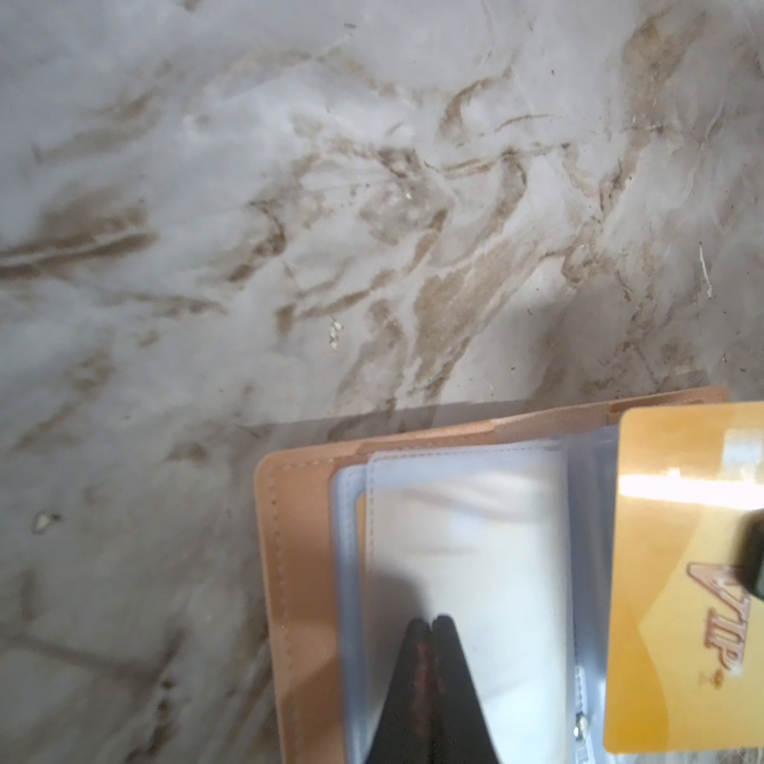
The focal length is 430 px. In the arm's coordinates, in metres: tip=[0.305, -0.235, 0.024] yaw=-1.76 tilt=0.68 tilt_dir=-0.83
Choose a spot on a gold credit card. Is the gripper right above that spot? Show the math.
Gold credit card: pixel (715, 666)
Spot straight below the gripper: (398, 622)
Offset right in the picture ≈ 0.070 m
Offset up in the picture ≈ -0.010 m
Picture right, in the arm's axes = (cos(yaw), sin(yaw)) = (cos(-1.76), sin(-1.76)) = (-0.188, -0.982)
Picture up, in the arm's axes = (-sin(yaw), cos(yaw)) = (0.982, -0.188)
Move = offset right · picture right + offset up · picture up = 0.070 · (-0.188, -0.982) + (-0.010) · (0.982, -0.188) = (-0.023, -0.067) m
New position = tip + move = (0.305, -0.235) + (-0.023, -0.067) = (0.282, -0.302) m
Distance to move = √((-0.023)² + (-0.067)²) = 0.071 m
Lined up (within 0.02 m)? 0.071 ≥ 0.02, so no
